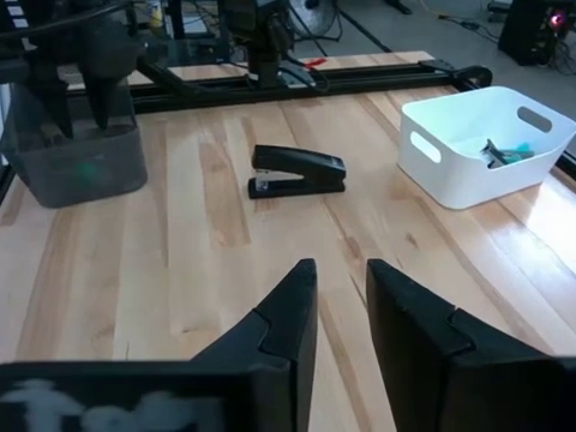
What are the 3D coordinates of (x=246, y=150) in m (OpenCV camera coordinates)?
(-0.058, -0.094, 0.564)

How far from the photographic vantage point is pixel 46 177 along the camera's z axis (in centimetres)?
44.0

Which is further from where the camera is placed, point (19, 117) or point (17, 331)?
point (19, 117)

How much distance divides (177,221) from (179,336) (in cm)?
15.0

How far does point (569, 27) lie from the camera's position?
3.009 m

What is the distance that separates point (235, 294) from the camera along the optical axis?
0.379 metres

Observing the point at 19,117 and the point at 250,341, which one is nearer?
the point at 250,341

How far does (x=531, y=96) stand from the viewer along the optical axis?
2690 mm

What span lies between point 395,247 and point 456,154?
12.2 cm

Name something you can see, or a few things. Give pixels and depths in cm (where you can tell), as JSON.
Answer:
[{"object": "grey see-through bin", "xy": [73, 162]}, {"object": "white bin", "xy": [483, 137]}, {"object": "black stapler", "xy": [295, 171], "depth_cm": 47.1}]

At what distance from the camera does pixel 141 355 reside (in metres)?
0.333

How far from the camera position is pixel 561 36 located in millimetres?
3038

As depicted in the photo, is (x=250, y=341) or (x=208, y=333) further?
(x=208, y=333)

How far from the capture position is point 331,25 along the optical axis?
342.3 cm

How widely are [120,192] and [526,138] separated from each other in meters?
0.546

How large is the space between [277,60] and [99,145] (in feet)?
1.126

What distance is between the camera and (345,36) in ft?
11.405

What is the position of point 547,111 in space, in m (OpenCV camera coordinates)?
(0.348, -0.141, 0.498)
